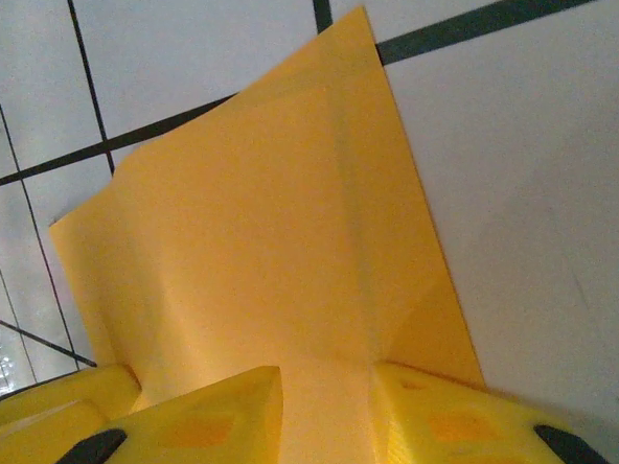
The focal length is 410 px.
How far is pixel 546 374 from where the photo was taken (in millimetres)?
68

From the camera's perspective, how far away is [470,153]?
67 millimetres

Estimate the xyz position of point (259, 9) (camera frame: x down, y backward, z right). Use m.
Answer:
(-0.047, -0.088, -0.011)

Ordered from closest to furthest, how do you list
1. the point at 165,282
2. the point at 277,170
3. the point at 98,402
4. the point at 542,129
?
1. the point at 542,129
2. the point at 277,170
3. the point at 165,282
4. the point at 98,402

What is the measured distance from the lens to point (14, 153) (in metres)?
0.209

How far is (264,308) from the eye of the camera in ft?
0.361

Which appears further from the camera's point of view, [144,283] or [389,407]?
[144,283]

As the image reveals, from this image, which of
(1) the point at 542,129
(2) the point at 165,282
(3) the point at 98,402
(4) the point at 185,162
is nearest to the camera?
(1) the point at 542,129

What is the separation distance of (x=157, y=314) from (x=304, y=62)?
0.354 ft

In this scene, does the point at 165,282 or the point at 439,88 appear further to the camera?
the point at 165,282

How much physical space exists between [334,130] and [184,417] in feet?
0.196

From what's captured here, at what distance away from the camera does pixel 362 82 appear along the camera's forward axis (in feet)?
0.251

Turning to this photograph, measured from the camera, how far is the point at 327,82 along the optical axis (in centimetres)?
8.1

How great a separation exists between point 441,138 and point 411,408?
46 mm

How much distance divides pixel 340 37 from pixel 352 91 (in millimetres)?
10

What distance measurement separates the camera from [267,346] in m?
0.113

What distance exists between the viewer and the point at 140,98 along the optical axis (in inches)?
4.88

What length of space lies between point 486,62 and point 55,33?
152mm

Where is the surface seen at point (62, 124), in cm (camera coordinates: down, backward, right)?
(-4.2, -16.3, -9.8)

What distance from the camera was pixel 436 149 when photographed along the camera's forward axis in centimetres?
7.1

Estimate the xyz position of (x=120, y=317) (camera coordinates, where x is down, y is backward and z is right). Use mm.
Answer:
(36, -173, -79)

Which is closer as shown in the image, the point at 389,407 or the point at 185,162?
the point at 389,407

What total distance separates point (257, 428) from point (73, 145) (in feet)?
0.466
